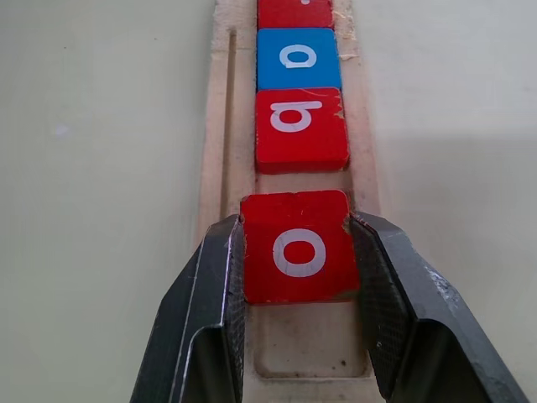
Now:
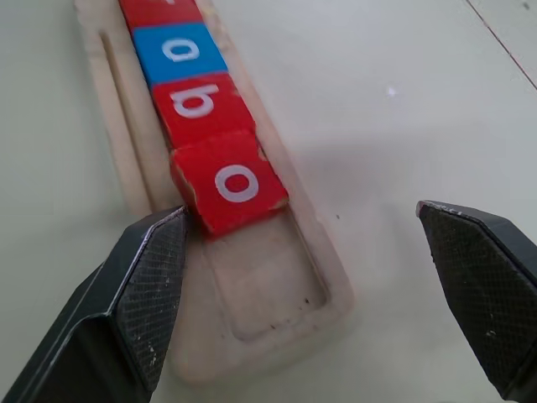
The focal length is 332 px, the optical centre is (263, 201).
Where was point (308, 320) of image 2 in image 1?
[337, 383]
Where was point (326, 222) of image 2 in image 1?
hidden
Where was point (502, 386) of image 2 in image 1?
on the gripper
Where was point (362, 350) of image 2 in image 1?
out of view
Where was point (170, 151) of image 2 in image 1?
[255, 162]
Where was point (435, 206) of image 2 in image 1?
on the gripper
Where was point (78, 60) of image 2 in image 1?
[204, 55]
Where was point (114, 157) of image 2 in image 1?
[204, 157]
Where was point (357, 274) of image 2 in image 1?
hidden
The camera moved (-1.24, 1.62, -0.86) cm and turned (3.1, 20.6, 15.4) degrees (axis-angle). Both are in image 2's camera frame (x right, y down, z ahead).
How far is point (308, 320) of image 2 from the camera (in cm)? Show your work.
Match in image 1: (337, 383)
Lens distortion: small
Corrected for the turn = (337, 383) rotated by (-3.1, -20.6, -15.4) degrees = (266, 389)
Disparity in y = 389 - 320 = 69 px
Pixels from centre = 389 - 201 = 188 px
Depth = (focal length × move down - pixels from centre × move ahead) / disparity = (332 × 1.62 - 188 × (-0.86)) / 69 = (537.84 - (-161.68)) / 69 = 699.52 / 69 = 10.1 cm
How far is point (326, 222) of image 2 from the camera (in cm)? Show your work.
Match in image 1: hidden, so can't triangulate
Depth by eye ≈ 12.1 cm
